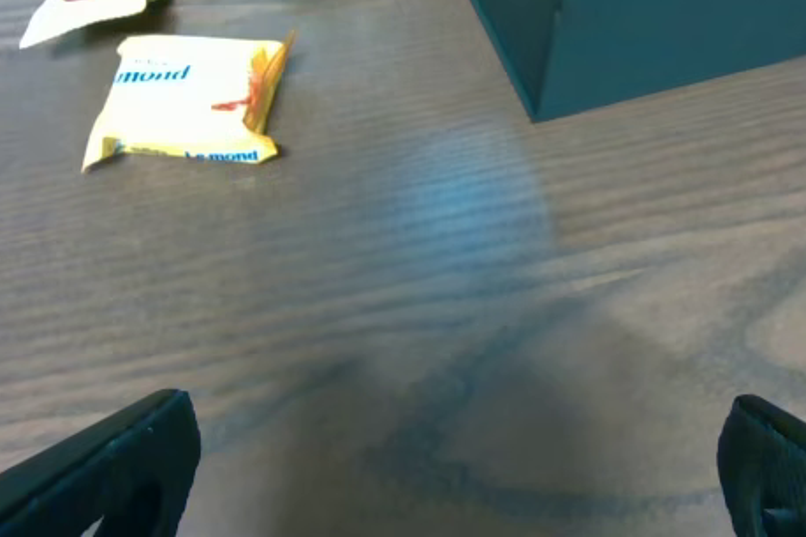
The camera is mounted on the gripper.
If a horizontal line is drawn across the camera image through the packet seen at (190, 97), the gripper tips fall below it.
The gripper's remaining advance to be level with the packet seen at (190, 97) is 143 mm.
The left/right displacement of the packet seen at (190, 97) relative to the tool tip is 99 mm to the left.
